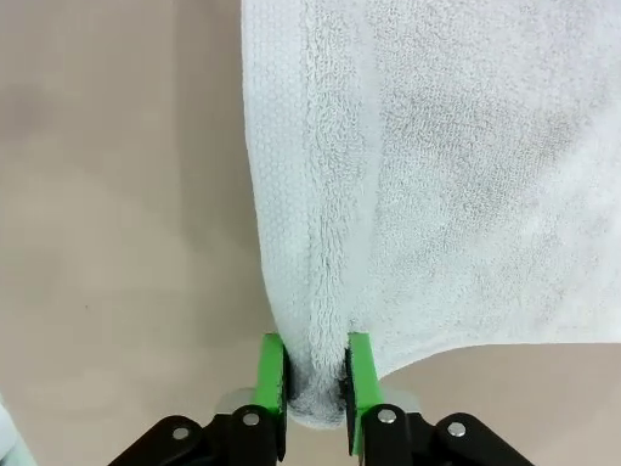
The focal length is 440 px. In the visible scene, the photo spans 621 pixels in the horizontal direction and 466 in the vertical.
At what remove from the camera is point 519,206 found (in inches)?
6.12

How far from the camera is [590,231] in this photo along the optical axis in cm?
16.2

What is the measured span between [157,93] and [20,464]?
1.770 feet

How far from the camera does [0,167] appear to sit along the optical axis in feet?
0.534

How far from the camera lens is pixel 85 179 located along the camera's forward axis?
16.8 cm

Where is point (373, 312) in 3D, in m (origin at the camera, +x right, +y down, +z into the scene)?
(0.025, 0.031, 0.172)

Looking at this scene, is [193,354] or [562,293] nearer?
[562,293]

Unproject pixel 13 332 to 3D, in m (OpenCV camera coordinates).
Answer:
(-0.162, 0.053, 0.199)

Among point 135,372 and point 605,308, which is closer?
point 605,308

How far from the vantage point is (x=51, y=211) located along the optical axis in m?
0.173

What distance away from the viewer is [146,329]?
0.654ft

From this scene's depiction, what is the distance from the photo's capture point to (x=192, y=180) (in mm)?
171

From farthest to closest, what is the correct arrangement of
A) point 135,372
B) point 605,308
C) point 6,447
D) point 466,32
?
point 6,447 > point 135,372 > point 605,308 > point 466,32

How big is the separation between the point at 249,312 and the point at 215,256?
31 mm

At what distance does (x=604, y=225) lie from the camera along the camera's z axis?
0.527 ft

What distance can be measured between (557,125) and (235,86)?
12.1 centimetres

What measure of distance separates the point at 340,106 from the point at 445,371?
152mm

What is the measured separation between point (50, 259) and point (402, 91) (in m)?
0.169

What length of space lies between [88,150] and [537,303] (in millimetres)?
205

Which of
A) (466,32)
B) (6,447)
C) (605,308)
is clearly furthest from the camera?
(6,447)

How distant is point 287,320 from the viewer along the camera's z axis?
0.437 ft

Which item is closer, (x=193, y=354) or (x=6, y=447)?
(x=193, y=354)

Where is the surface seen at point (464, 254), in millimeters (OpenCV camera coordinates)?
(60, 8, 164)
